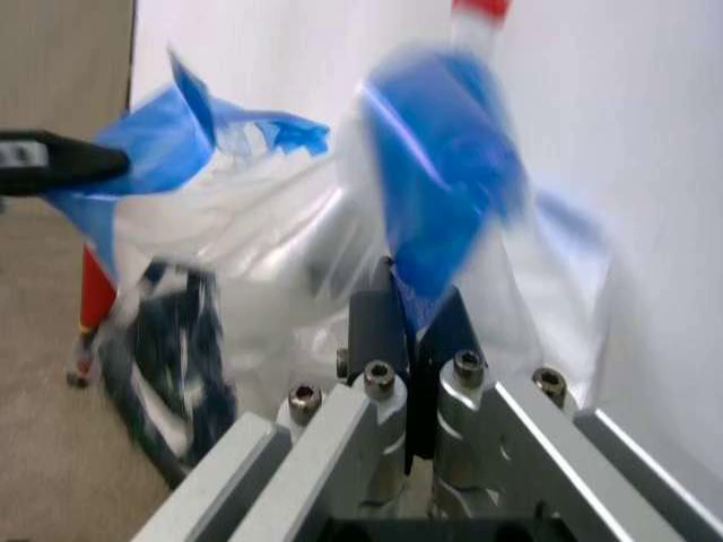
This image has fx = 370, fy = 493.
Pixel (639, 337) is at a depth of 27.7 cm.
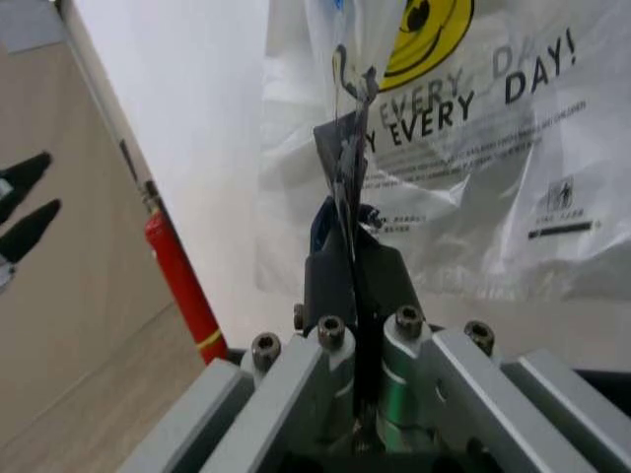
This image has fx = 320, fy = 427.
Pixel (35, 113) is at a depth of 150.7 cm.
